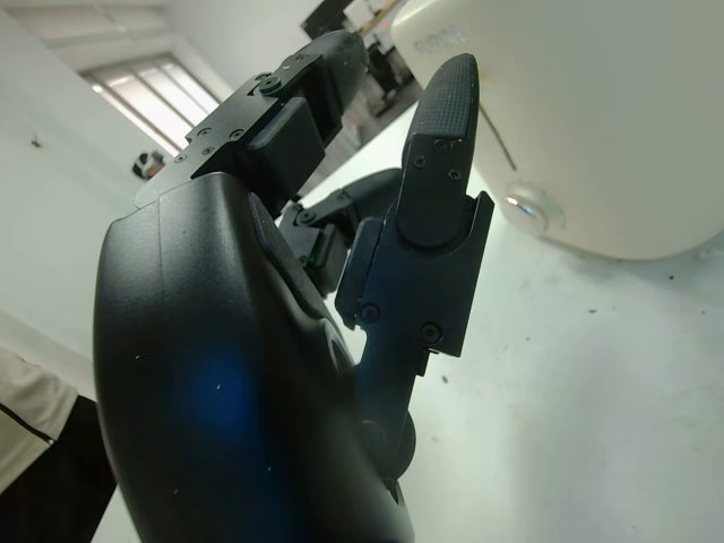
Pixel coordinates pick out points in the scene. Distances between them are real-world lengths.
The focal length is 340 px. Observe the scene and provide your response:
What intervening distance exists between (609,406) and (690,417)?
25 mm

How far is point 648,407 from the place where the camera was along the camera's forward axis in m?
0.125

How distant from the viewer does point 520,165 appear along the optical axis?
17.2cm

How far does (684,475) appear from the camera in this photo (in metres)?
0.106

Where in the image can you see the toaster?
[588,126]

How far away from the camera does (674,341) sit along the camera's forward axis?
0.134m

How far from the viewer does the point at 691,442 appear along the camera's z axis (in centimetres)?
11.0

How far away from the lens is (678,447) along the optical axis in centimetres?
11.2

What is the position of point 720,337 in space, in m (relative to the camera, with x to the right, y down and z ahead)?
(0.140, 0.029, 0.124)

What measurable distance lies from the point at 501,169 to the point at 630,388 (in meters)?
0.120

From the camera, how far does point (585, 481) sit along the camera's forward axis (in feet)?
0.406

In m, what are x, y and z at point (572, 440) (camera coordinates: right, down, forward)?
(0.089, 0.072, 0.135)

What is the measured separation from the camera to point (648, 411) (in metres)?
0.125
